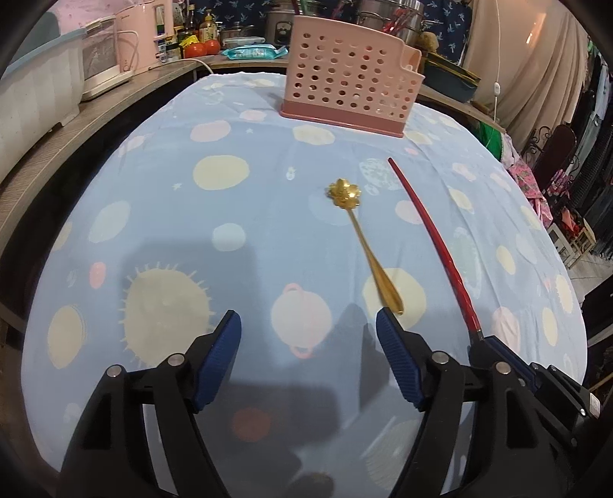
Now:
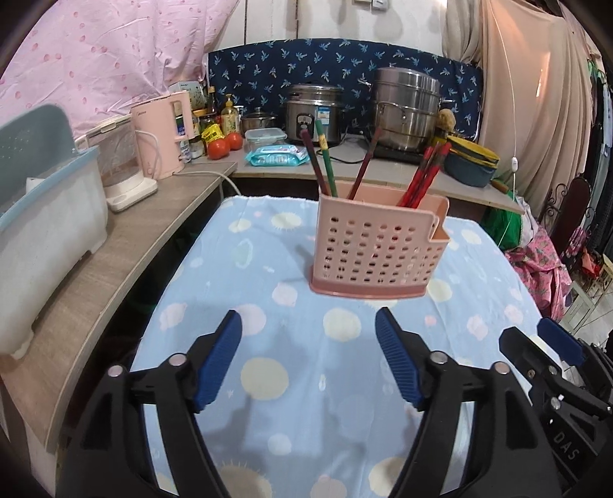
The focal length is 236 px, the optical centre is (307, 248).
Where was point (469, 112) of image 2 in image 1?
[454, 41]
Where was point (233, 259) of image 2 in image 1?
[203, 102]
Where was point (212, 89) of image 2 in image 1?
[191, 7]
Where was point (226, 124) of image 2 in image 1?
[204, 36]
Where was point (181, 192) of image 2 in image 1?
[157, 73]
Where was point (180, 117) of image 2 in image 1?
[161, 23]
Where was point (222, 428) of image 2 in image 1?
[158, 224]
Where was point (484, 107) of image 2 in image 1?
[470, 40]
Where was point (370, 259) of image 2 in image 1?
[342, 77]
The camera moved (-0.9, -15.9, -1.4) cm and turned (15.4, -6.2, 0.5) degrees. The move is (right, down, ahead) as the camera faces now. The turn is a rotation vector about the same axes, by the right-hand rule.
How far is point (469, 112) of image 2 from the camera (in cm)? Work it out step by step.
In image 1: (454, 41)
Lens distortion: too large to triangulate
Depth by eye ≈ 81.5 cm
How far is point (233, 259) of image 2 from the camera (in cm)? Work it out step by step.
In image 1: (203, 102)
Lens distortion: too large to triangulate
Depth by eye ≈ 37.4 cm
